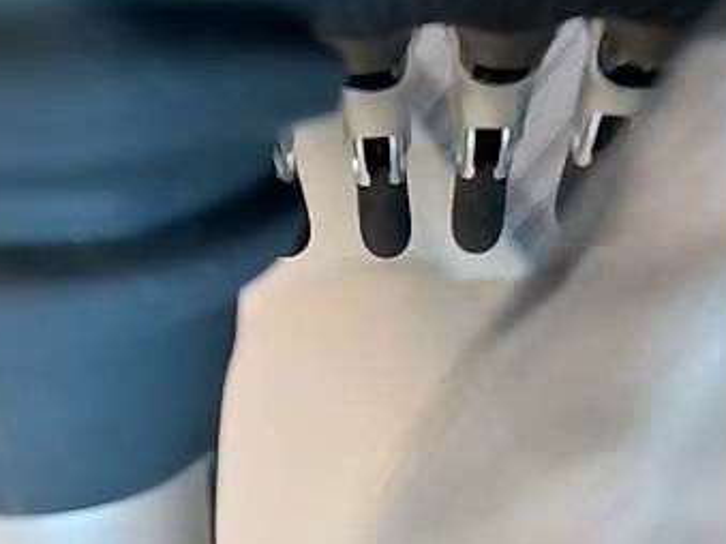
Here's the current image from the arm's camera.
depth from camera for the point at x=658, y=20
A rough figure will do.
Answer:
7 centimeters
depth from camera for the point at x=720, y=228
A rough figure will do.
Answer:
7 centimeters
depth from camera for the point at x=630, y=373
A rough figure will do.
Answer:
7 centimeters
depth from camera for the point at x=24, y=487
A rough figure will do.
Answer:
6 centimeters
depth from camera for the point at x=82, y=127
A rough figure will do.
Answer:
5 centimeters
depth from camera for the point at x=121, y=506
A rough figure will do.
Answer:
6 centimeters
